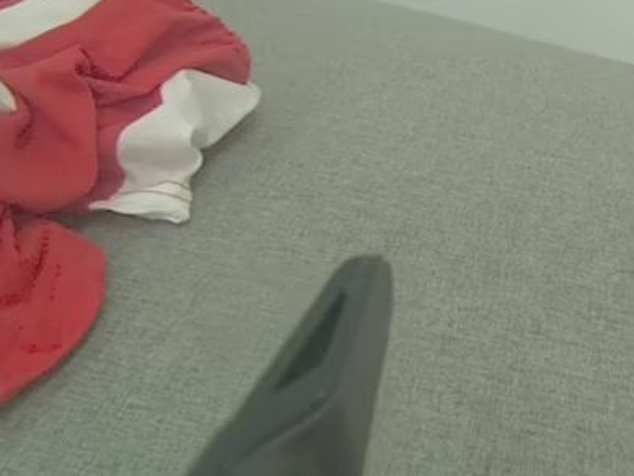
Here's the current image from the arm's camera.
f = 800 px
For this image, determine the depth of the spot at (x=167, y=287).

25.7 cm

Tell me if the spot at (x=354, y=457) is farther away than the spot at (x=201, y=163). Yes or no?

no

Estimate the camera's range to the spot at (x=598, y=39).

62.4 cm

